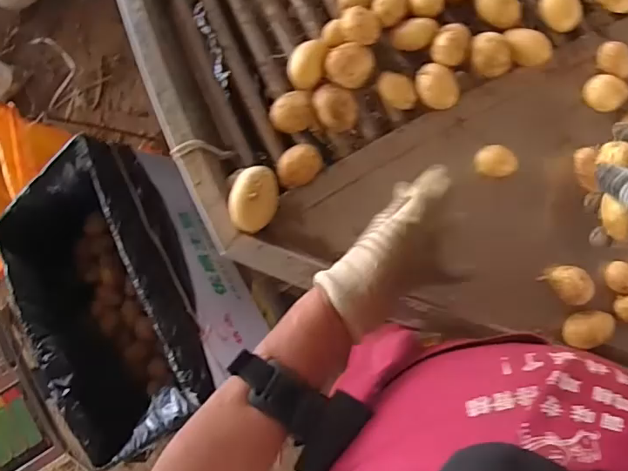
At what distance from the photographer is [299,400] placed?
357 millimetres

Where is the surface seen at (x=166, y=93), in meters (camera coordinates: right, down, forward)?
(-0.155, -0.138, 0.510)

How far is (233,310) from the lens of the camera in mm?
837

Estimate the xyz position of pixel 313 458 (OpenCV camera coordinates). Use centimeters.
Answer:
(-0.8, 15.7, 36.0)

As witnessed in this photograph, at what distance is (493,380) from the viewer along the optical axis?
1.072 ft

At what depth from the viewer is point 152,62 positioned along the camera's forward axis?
1.695 feet

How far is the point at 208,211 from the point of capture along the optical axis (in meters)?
0.50

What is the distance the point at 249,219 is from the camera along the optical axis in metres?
0.48

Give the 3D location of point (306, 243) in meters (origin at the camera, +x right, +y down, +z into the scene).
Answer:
(-0.007, 0.008, 0.525)

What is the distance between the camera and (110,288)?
0.85m

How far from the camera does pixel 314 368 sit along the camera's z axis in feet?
1.24

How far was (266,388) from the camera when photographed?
0.35 m
